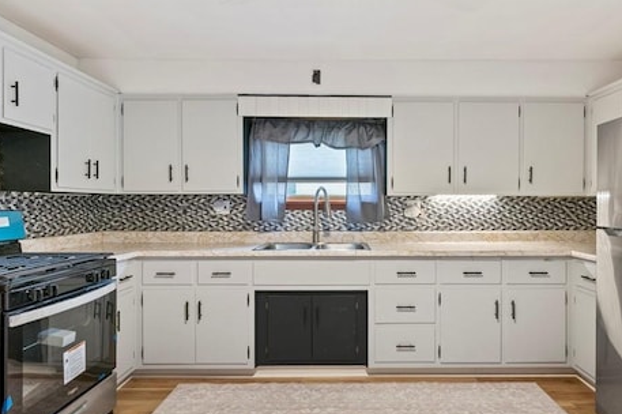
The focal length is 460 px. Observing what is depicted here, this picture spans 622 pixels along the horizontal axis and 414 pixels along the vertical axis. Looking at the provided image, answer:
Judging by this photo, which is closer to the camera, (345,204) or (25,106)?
(25,106)

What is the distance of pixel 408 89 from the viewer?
3.72 m

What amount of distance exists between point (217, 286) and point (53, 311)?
50.6 inches

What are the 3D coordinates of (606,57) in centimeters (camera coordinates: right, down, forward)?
(235, -119, 354)

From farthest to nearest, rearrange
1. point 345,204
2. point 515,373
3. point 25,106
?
point 345,204 > point 515,373 > point 25,106

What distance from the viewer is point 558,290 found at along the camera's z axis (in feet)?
10.8

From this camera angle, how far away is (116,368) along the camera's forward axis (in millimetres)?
3025

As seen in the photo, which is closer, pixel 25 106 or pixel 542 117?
pixel 25 106

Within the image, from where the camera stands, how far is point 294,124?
390 cm

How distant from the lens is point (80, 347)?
2.47m

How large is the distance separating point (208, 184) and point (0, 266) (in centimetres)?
168

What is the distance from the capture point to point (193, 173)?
3.76 metres

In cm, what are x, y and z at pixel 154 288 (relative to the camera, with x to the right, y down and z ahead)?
(-113, 59, 342)

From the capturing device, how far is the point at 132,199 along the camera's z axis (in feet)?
13.3

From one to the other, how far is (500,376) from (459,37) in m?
2.46

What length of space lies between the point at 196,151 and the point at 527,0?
8.41 ft

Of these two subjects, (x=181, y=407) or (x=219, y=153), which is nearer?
(x=181, y=407)

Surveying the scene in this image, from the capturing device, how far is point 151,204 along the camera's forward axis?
13.3 ft

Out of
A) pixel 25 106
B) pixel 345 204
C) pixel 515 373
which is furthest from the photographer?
pixel 345 204

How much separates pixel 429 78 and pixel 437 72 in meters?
0.08

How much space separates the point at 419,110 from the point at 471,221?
105cm

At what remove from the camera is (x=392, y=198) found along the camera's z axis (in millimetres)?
3935

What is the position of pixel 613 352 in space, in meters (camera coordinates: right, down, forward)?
(1.63, 0.78, 2.37)
